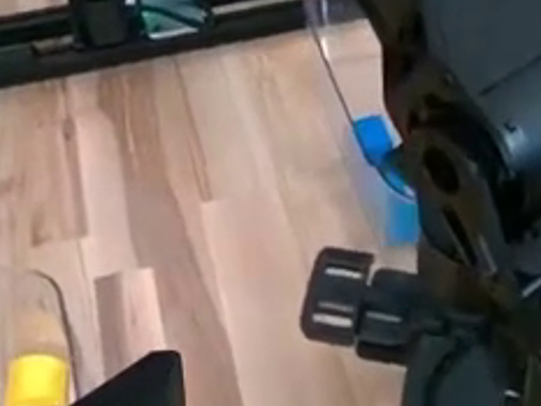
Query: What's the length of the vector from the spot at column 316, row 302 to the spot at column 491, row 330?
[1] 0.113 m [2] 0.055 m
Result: [1] 0.113 m
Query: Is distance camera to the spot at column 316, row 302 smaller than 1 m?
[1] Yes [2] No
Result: [1] Yes
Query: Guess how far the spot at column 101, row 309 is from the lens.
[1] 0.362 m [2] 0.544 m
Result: [2] 0.544 m
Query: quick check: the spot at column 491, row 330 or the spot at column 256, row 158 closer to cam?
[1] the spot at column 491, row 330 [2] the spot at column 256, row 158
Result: [1] the spot at column 491, row 330
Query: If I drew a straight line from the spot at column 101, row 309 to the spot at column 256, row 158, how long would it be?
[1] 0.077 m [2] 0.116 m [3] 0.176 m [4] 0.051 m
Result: [3] 0.176 m
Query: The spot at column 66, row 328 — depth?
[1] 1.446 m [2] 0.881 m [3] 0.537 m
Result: [3] 0.537 m
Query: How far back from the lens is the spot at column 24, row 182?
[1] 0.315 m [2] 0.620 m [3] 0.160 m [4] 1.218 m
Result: [2] 0.620 m
